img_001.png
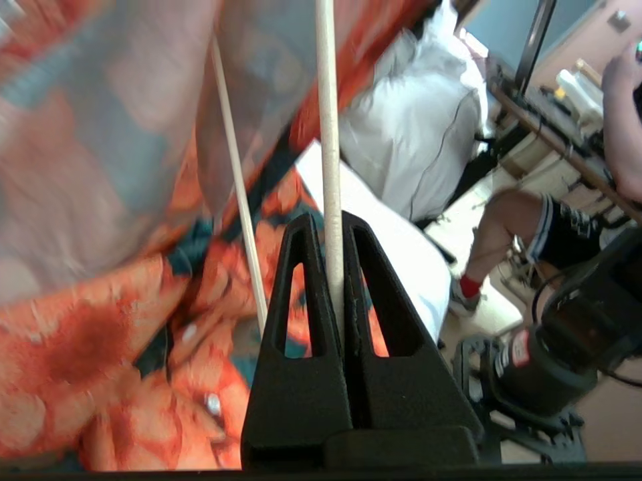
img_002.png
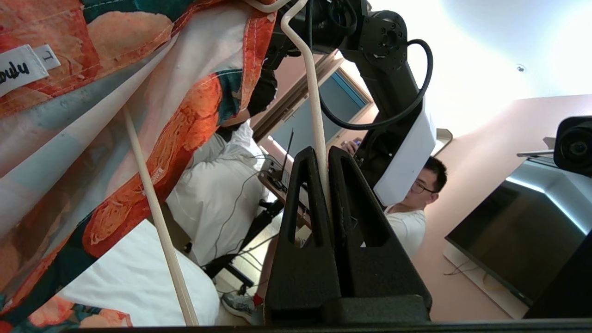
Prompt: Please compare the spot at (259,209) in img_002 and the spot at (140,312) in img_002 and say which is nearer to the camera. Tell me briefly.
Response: The spot at (140,312) in img_002 is closest.

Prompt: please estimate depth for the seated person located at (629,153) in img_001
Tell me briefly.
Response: Estimated at 103.5 cm.

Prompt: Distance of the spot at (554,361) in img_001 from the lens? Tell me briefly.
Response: 46.6 cm, roughly.

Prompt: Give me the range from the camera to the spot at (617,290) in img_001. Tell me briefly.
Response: About 42.7 cm from the camera.

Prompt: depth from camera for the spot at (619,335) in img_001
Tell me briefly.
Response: 43.0 cm or so.

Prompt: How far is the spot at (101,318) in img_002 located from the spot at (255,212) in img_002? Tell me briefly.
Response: ~100.8 cm

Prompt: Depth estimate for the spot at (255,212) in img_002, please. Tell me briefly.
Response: Roughly 143.9 cm from the viewpoint.

